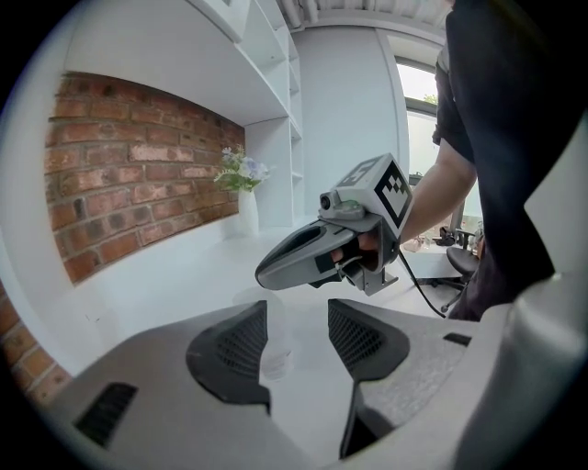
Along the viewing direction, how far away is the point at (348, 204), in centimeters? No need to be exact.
15
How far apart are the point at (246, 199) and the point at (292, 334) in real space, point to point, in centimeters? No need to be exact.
47
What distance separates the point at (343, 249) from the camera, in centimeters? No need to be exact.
14
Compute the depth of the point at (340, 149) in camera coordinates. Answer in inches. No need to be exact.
33
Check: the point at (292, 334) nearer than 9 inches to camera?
Yes.
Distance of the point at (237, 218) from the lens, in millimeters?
602
